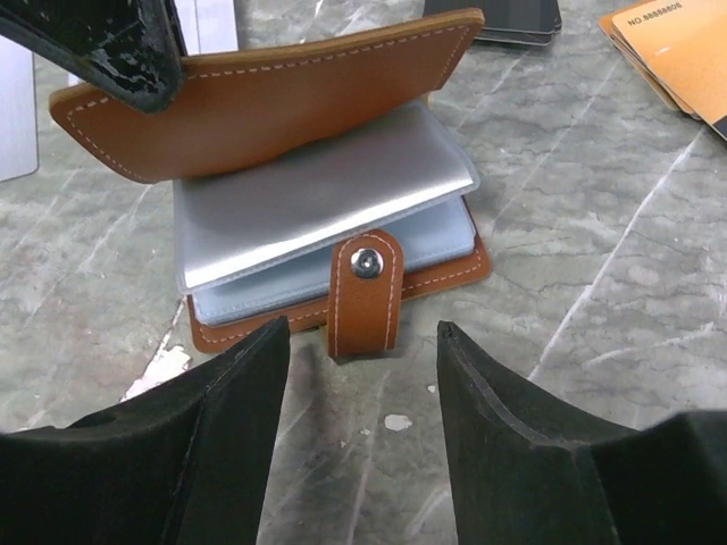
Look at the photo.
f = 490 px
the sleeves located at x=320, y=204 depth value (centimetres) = 14.7
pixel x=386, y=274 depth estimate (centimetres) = 14.6
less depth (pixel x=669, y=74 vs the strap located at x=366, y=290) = strap located at x=366, y=290
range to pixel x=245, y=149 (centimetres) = 14.2
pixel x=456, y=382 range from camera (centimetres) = 10.5
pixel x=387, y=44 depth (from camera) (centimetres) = 11.7
